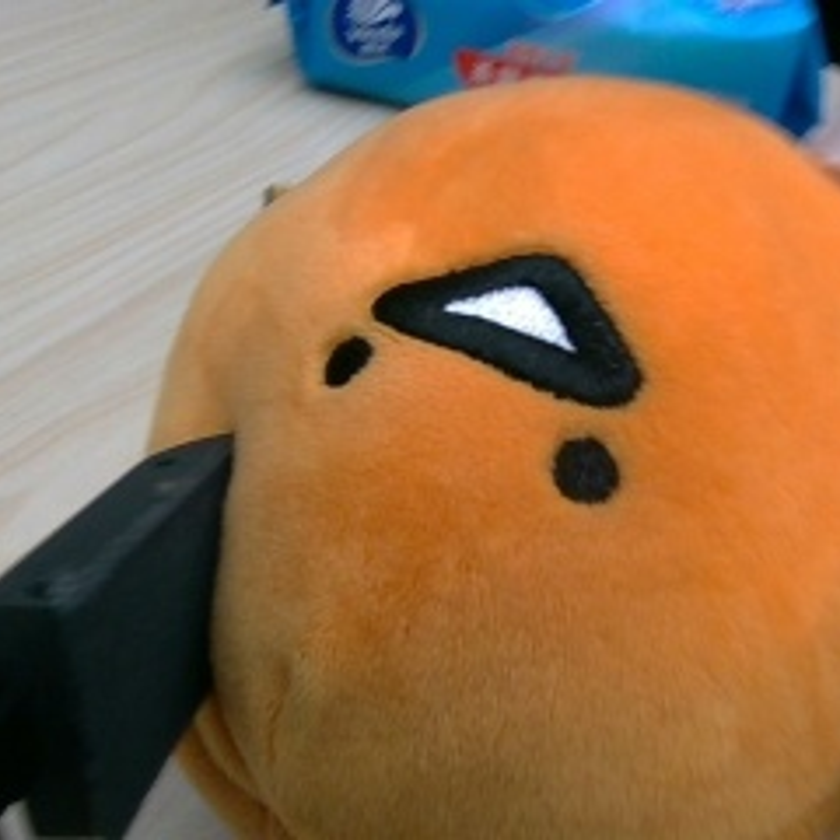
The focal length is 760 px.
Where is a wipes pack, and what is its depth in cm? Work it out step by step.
Location: (393, 50)
Opposite edges: (302, 66), (820, 66)
Size in the image = 820 - 302 = 518 px
Real size ≈ 19.3 cm
Distance = focal length · real size / size in the image = 760 · 19.3 / 518 = 28.3 cm
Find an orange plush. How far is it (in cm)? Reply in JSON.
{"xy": [579, 358], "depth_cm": 7.3}
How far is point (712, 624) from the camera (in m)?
0.067
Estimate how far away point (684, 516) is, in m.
0.069
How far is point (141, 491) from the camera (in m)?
0.074
